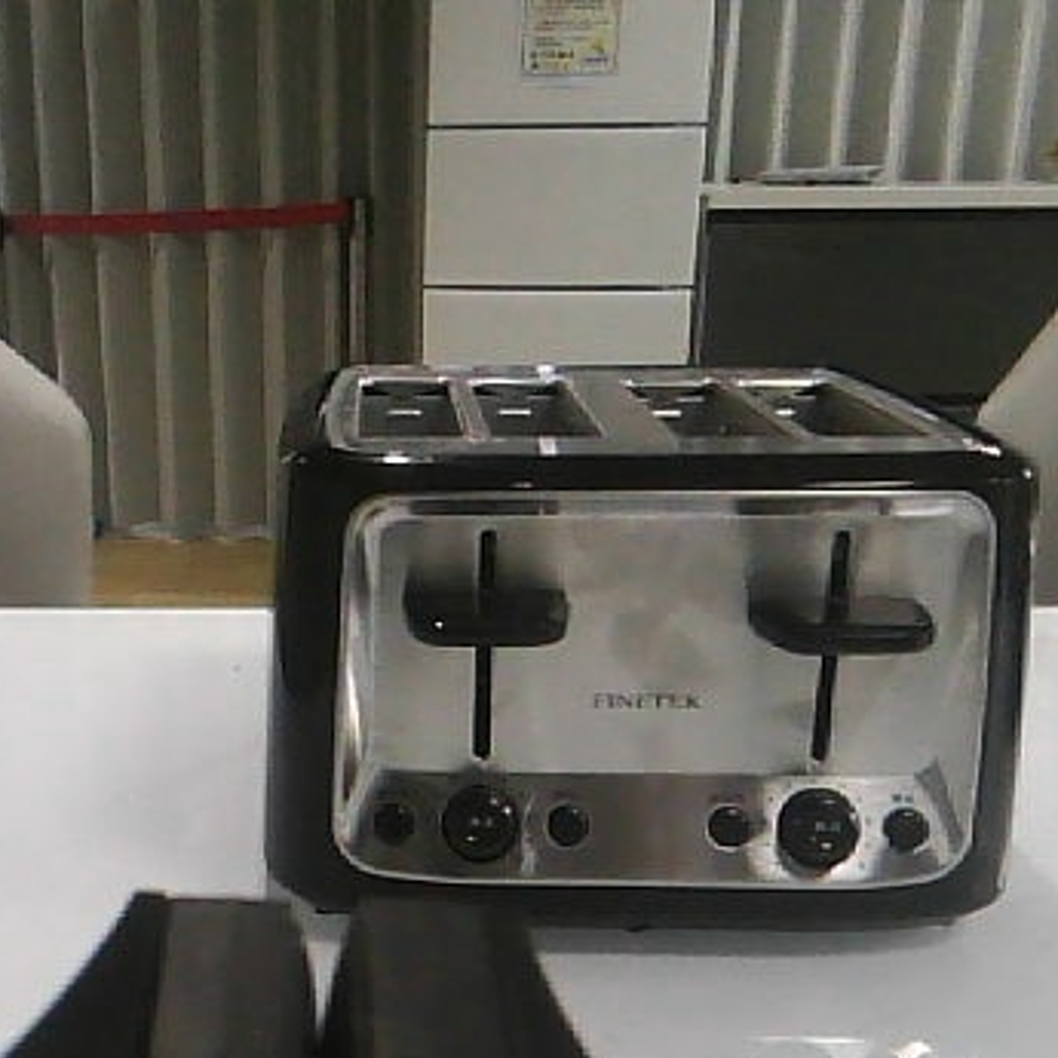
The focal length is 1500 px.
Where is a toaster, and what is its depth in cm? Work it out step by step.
Position in the image: (654, 645)
Edges: (278, 642), (1023, 650)
Size in pixels = sqrt((1023 - 278)**2 + (650 - 642)**2) = 745 px
Real size ~ 24.7 cm
Depth = focal length * real size / size in pixels = 1500 * 24.7 / 745 = 49.7 cm
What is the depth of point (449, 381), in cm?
66.4
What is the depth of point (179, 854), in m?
0.609
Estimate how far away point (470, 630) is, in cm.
48.2
